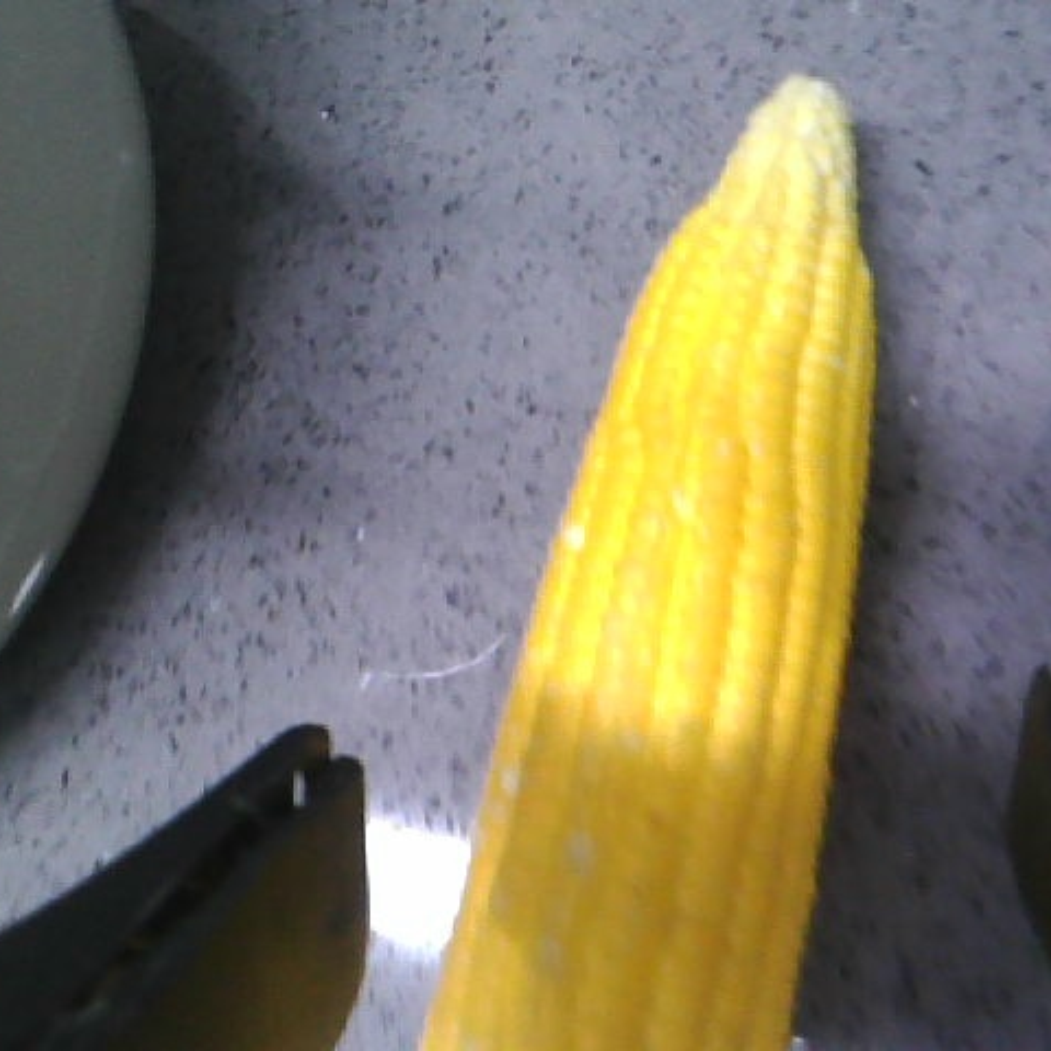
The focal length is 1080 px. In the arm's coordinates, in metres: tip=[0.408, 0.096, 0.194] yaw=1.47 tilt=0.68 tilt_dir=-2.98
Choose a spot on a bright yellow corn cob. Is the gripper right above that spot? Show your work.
Bright yellow corn cob: at (640, 892)
Spot straight below the gripper: (732, 801)
Gap right in the picture ≈ -0.012 m
Gap up in the picture ≈ -0.011 m
Picture right, in the arm's axes = (cos(yaw), sin(yaw)) = (cos(1.47), sin(1.47)) = (0.101, 0.995)
Picture up, in the arm's axes = (-sin(yaw), cos(yaw)) = (-0.995, 0.101)
Move = gap right · picture right + gap up · picture up = -0.012 · (0.101, 0.995) + (-0.011) · (-0.995, 0.101) = (0.010, -0.013) m
Target = tip + move = (0.408, 0.096) + (0.010, -0.013) = (0.418, 0.083) m
Length of the move = √(0.010² + (-0.013)²) = 0.016 m
Lined up (within 0.02 m)? 0.016 < 0.02, so yes
